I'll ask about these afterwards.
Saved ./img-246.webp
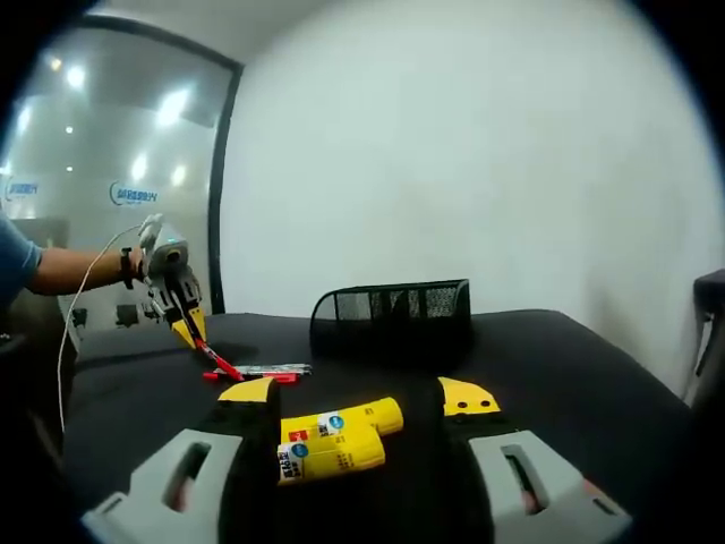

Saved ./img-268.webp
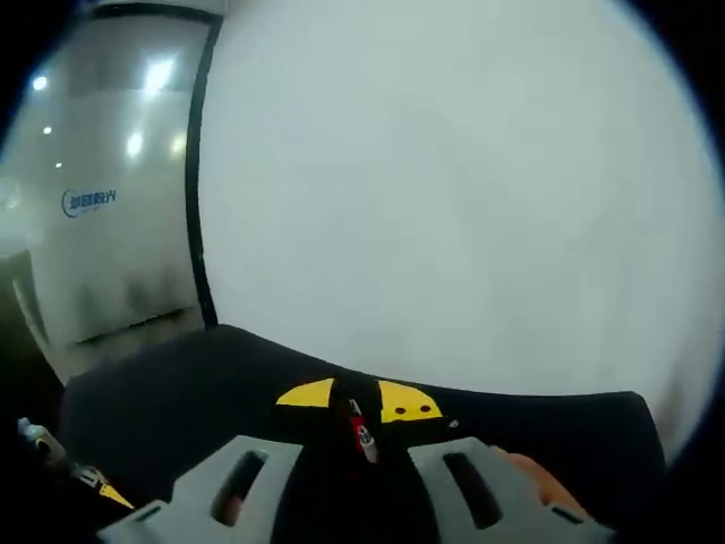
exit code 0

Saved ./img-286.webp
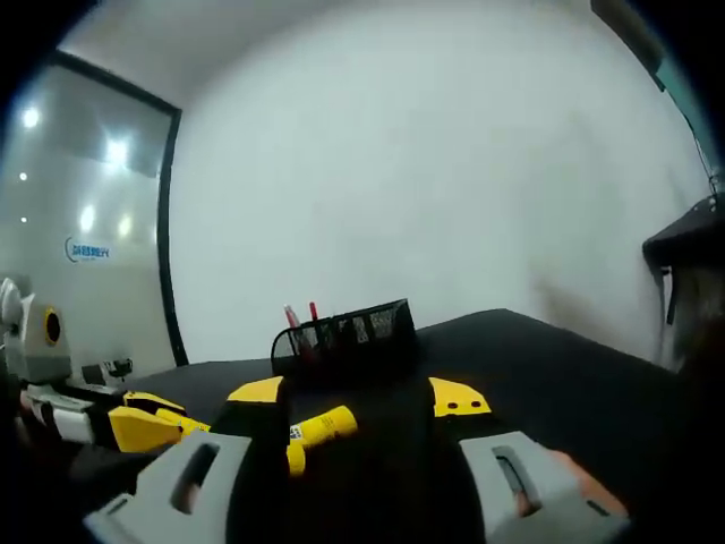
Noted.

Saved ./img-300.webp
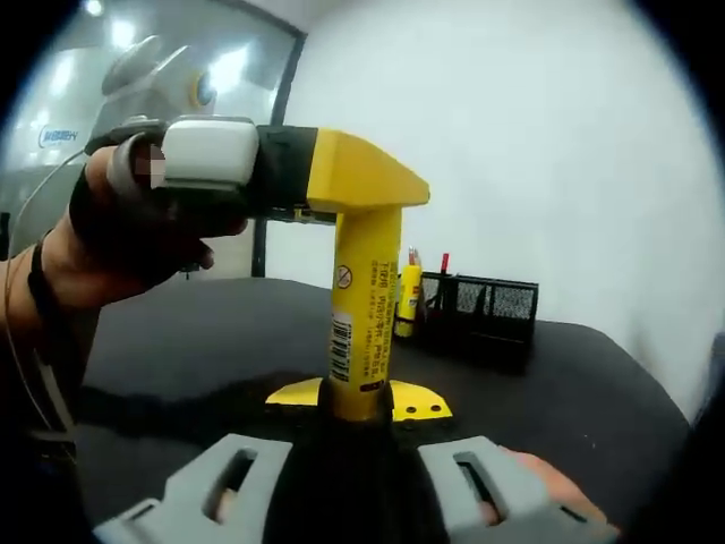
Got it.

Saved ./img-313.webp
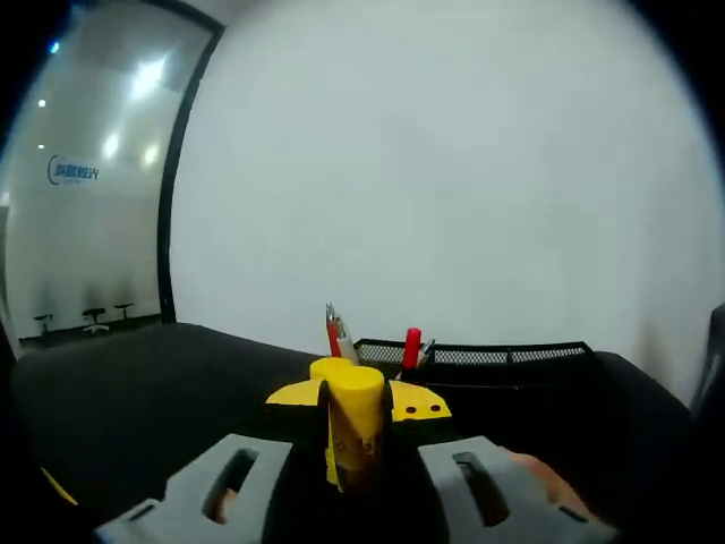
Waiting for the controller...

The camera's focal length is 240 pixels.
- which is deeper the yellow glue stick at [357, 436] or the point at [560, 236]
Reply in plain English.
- Comparing how far the yellow glue stick at [357, 436] and the point at [560, 236] are from the camera, the farther is the point at [560, 236].
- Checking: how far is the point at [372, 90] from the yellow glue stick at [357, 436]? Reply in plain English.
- The distance of the point at [372, 90] from the yellow glue stick at [357, 436] is about 21.1 inches.
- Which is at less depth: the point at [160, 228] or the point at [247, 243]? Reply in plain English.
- Between the point at [160, 228] and the point at [247, 243], the lens is nearest to the point at [247, 243].
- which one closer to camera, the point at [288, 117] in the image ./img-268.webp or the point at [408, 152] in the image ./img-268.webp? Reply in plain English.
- From the camera's viewpoint, the closer of the point at [288, 117] in the image ./img-268.webp and the point at [408, 152] in the image ./img-268.webp is the point at [408, 152] in the image ./img-268.webp.
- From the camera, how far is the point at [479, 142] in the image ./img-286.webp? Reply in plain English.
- In camera coordinates, the point at [479, 142] in the image ./img-286.webp has a depth of 21.8 inches.
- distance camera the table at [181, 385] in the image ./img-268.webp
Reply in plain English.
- The camera sees the table at [181, 385] in the image ./img-268.webp at a depth of 14.6 inches.
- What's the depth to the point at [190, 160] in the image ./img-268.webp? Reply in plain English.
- The camera sees the point at [190, 160] in the image ./img-268.webp at a depth of 26.7 inches.
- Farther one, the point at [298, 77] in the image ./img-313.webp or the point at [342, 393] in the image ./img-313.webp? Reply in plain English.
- Between the point at [342, 393] in the image ./img-313.webp and the point at [298, 77] in the image ./img-313.webp, the one that lies farther from the camera is the point at [298, 77] in the image ./img-313.webp.
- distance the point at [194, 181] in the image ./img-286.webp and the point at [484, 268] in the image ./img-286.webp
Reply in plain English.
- The 3D distance between the point at [194, 181] in the image ./img-286.webp and the point at [484, 268] in the image ./img-286.webp comes to 46.7 inches.
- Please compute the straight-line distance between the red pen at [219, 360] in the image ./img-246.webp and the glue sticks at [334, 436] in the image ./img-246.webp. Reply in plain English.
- The red pen at [219, 360] in the image ./img-246.webp and the glue sticks at [334, 436] in the image ./img-246.webp sit about 8.5 inches from each other.
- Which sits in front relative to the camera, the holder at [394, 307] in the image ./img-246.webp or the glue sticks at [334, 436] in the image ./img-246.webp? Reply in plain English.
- Weighing the holder at [394, 307] in the image ./img-246.webp against the glue sticks at [334, 436] in the image ./img-246.webp for camera distance, the nearer is the glue sticks.
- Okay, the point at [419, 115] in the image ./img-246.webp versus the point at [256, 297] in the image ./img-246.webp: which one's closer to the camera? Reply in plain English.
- Out of the point at [419, 115] in the image ./img-246.webp and the point at [256, 297] in the image ./img-246.webp, closest to the camera is the point at [419, 115] in the image ./img-246.webp.
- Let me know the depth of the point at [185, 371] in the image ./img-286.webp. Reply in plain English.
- The distance between the lens and the point at [185, 371] in the image ./img-286.webp is 25.8 inches.
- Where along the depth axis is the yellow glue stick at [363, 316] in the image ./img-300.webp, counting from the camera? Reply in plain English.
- The yellow glue stick at [363, 316] in the image ./img-300.webp sits 4.2 inches from the camera.
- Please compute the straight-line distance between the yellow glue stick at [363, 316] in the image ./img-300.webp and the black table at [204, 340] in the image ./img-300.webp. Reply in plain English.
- The real-world distance between the yellow glue stick at [363, 316] in the image ./img-300.webp and the black table at [204, 340] in the image ./img-300.webp is approximately 10.6 inches.
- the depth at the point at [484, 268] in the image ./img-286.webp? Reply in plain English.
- The point at [484, 268] in the image ./img-286.webp appears at a camera distance of 21.9 inches.
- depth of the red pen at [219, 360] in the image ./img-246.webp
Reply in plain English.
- From the lens, the red pen at [219, 360] in the image ./img-246.webp is about 10.1 inches away.
